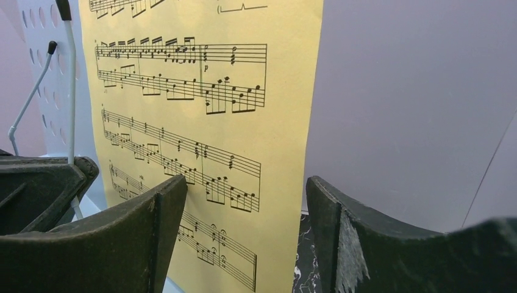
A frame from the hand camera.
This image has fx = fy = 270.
How far past the fingertips, in the pointing direction, is the sheet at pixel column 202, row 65? A rough figure will do. Approx. 3 centimetres
Is the gripper lined up with the sheet to within 3 centimetres? No
